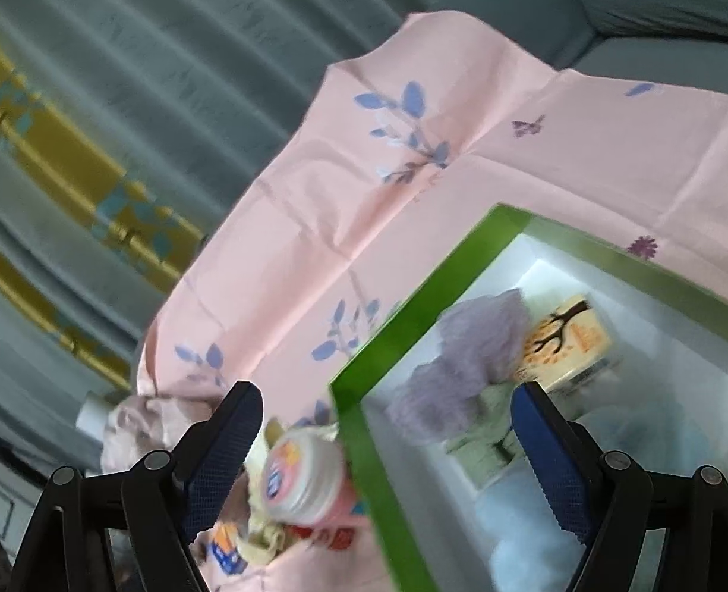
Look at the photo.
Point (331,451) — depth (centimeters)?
21.6cm.
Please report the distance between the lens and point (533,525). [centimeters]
10.6cm.
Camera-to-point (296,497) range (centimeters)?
19.2cm.
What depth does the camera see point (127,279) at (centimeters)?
103.2cm.
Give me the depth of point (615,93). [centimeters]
33.7cm.
